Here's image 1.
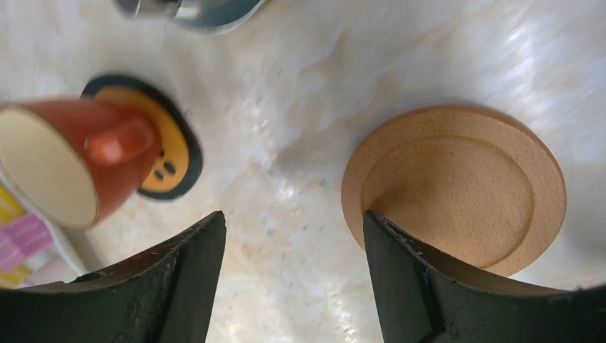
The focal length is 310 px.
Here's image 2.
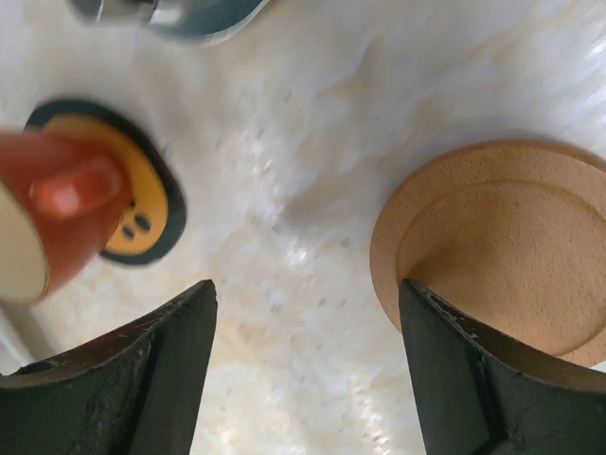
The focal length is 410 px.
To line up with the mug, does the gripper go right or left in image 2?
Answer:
Left
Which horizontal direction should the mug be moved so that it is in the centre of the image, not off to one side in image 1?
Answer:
Right
